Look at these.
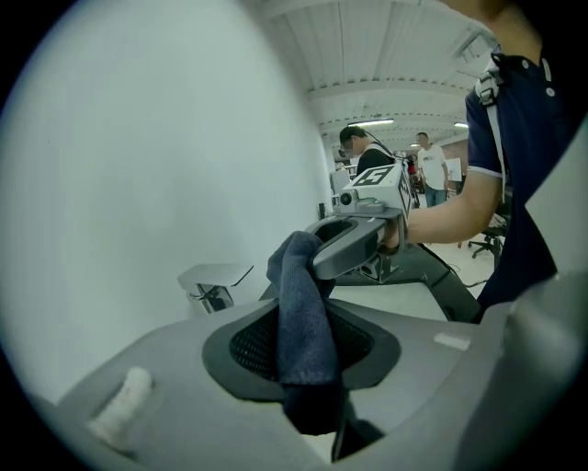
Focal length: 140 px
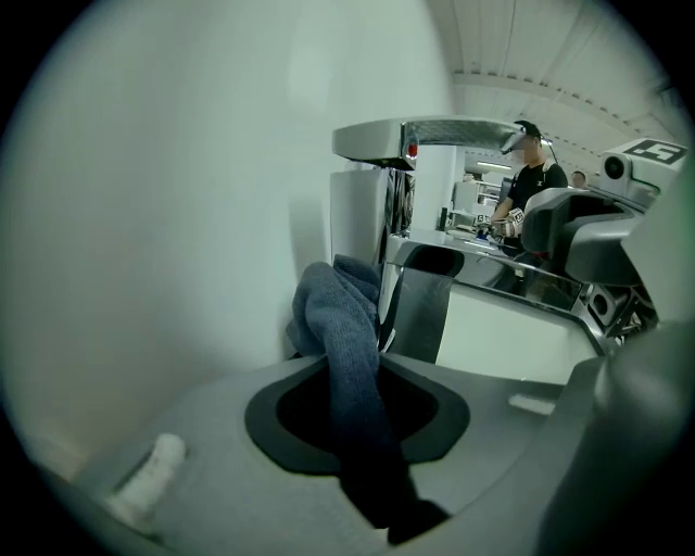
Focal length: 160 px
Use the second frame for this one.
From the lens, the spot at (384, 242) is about 10.1 centimeters away.
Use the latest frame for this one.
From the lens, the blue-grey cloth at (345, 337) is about 9.1 centimeters away.
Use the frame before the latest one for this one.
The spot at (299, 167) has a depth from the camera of 89.3 centimeters.
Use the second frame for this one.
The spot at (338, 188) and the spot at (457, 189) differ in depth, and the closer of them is the spot at (338, 188).
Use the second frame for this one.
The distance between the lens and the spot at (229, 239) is 8.6 centimeters.
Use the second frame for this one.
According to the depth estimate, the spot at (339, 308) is 9.9 centimeters from the camera.
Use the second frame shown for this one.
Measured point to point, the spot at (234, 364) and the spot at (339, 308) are 9.6 centimeters apart.
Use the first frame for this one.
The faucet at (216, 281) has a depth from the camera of 11.6 centimeters.
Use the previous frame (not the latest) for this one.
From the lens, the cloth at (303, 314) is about 8.7 centimeters away.
